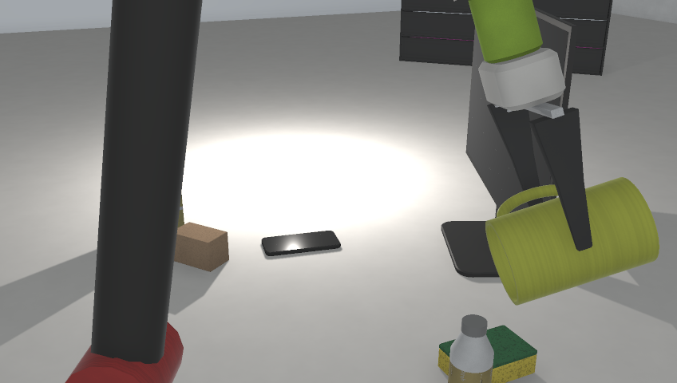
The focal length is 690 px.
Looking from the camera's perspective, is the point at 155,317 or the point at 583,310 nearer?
the point at 155,317

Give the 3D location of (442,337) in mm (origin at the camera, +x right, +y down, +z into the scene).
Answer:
(154, 216, 1026)

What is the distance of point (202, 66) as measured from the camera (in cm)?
287.4

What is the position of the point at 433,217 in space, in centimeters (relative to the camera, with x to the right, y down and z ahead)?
(19.7, 5.4, 143.6)

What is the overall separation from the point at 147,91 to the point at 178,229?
2.497 ft

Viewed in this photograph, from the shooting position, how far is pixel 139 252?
562 mm

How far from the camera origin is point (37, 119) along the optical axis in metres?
2.126

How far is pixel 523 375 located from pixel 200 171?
100.5 centimetres

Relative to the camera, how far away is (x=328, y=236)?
1.331m

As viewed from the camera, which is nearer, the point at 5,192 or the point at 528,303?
the point at 528,303

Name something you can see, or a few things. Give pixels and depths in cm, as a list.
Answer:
- box [201, 246]: 120.4 cm
- phone [300, 242]: 130.5 cm
- mug [553, 246]: 51.6 cm
- bottle [471, 353]: 81.2 cm

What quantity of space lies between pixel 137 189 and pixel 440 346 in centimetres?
54.3

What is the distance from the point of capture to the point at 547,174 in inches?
37.77

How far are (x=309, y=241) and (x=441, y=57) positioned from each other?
179.7cm

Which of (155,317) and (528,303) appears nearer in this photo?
(155,317)

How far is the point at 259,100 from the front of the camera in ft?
7.714

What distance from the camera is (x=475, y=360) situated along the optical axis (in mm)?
811

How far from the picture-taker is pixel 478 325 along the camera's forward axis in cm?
81.0
